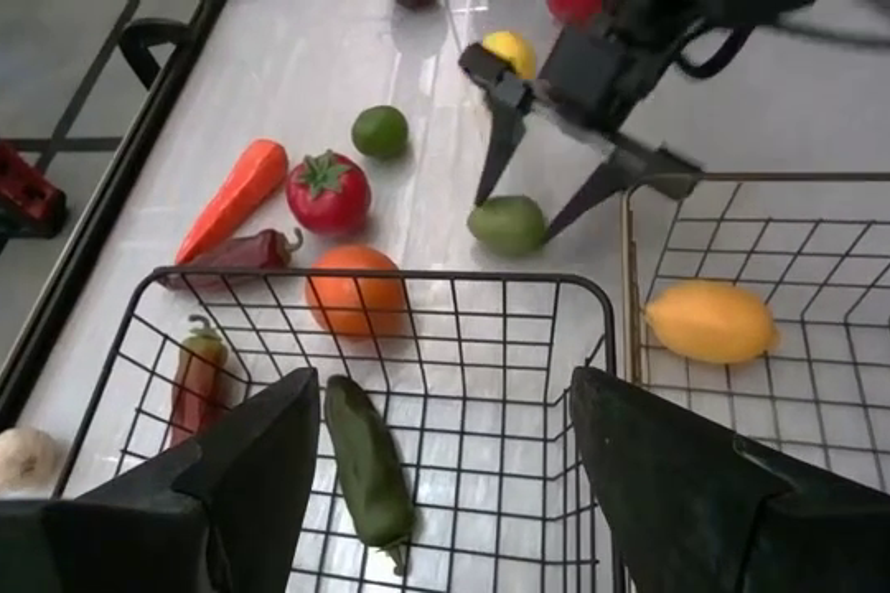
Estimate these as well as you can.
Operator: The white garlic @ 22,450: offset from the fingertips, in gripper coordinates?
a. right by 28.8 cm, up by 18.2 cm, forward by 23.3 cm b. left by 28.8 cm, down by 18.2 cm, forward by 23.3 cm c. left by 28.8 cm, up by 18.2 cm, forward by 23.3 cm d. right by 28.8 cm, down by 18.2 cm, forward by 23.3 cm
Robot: b.
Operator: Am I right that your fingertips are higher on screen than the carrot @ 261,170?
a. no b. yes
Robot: a.
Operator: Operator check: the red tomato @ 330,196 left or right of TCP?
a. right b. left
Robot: b.
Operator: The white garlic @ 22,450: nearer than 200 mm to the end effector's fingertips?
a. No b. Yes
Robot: a.
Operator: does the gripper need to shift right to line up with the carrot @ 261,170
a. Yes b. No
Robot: b.
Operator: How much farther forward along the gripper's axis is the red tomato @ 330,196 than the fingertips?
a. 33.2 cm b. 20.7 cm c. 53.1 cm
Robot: a.
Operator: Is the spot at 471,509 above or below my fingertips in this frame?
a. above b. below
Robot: b.
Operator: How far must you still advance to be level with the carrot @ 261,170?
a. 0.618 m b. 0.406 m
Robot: b.
